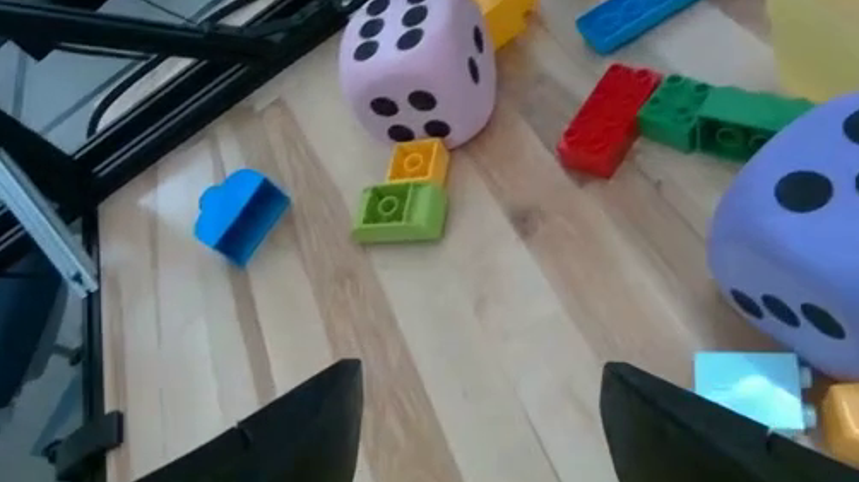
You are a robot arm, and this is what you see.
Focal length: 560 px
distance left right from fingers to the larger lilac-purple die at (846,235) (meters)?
right by 0.123

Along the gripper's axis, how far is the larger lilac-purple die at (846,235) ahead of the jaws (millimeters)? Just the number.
78

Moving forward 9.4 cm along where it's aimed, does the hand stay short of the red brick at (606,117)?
yes

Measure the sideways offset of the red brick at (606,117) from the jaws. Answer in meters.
right by 0.086

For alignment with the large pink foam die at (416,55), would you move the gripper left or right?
left

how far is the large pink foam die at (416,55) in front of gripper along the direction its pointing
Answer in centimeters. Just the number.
23.9

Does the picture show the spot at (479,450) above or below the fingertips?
below

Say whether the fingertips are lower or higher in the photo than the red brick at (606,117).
lower

